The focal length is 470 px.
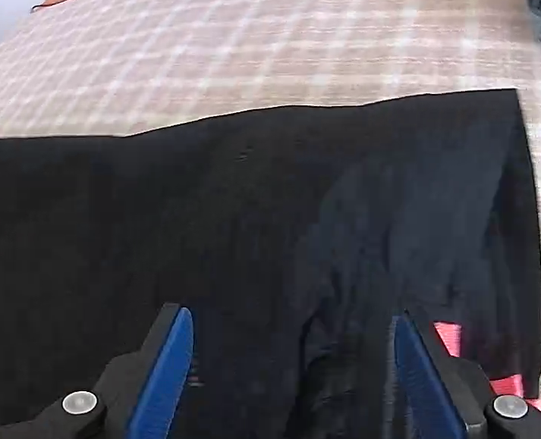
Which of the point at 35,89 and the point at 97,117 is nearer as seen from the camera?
the point at 97,117

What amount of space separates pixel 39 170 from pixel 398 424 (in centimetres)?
30.3

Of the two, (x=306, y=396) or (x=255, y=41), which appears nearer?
(x=306, y=396)

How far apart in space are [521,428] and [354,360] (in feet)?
0.304

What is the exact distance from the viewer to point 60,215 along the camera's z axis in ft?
0.964

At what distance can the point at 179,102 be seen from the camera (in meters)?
0.341

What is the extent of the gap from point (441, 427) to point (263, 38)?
337 mm

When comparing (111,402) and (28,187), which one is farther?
(28,187)

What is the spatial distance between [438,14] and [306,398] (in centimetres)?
28.8

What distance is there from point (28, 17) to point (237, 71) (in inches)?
22.52

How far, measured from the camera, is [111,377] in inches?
3.35

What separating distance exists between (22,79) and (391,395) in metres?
0.538

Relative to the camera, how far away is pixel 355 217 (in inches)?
6.95

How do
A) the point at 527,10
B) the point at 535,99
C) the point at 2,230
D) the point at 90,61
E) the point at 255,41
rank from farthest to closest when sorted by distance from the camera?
1. the point at 90,61
2. the point at 255,41
3. the point at 2,230
4. the point at 527,10
5. the point at 535,99

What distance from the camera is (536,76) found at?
247mm

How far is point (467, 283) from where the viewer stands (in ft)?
0.545

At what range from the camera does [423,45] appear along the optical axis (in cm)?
29.3

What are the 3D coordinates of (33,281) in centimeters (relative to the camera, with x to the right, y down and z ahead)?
(-15.3, 4.2, 27.4)

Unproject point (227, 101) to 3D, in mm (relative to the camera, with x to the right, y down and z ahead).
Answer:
(-31, -83, 323)

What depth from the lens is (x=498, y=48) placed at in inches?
10.65

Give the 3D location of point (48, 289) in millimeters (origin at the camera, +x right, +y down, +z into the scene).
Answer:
(-137, 45, 265)

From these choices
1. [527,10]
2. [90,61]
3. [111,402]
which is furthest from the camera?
[90,61]

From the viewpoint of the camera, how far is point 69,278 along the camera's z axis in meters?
0.263
